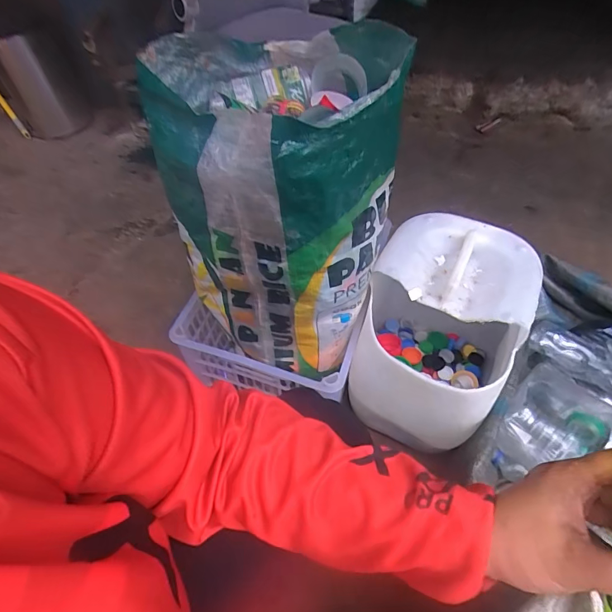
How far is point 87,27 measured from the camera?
90.6 centimetres

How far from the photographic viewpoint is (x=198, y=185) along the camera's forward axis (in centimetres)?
41.9

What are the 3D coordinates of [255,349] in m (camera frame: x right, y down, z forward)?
(-0.083, 0.071, 0.654)

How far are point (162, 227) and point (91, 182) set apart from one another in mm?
306

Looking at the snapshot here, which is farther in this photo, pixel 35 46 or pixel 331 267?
pixel 35 46

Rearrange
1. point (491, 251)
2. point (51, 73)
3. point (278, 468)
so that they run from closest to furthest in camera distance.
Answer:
point (278, 468) → point (491, 251) → point (51, 73)

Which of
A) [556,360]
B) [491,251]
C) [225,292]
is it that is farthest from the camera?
[556,360]

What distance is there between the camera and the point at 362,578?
83.3cm

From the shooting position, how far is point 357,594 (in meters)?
0.820

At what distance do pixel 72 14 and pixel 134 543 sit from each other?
3.661 ft

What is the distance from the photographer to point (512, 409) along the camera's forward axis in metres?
0.627

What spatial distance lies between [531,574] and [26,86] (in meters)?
1.491

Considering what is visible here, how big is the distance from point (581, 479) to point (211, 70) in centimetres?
52.5

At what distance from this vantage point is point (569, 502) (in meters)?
0.228

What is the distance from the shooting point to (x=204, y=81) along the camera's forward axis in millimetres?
480

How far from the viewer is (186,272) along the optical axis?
3.371 feet

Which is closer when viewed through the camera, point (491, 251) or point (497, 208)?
point (491, 251)

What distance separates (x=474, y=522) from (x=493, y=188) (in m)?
1.163

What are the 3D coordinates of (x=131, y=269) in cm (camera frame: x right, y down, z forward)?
(-45.4, -9.4, 103.7)

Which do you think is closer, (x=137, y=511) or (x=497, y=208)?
(x=137, y=511)

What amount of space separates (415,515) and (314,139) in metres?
0.301

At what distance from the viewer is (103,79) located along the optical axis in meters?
1.026

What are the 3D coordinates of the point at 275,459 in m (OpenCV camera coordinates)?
(-0.022, 0.109, 0.283)
